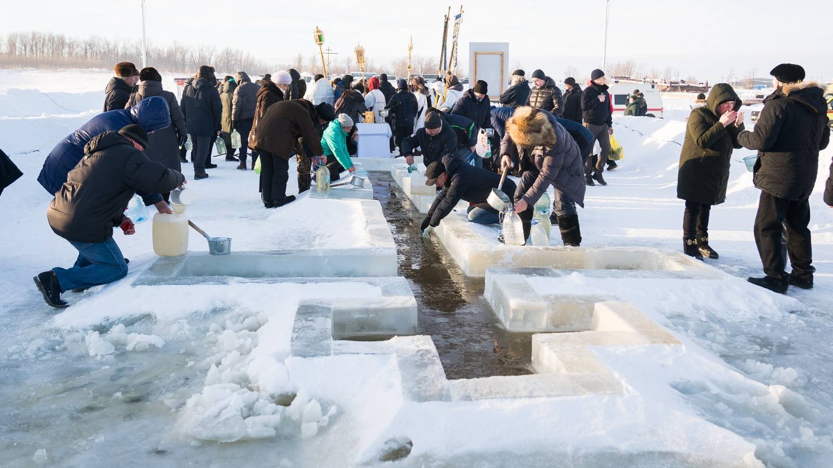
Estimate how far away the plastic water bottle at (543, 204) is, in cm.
657.0
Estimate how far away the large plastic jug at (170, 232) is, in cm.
518.4
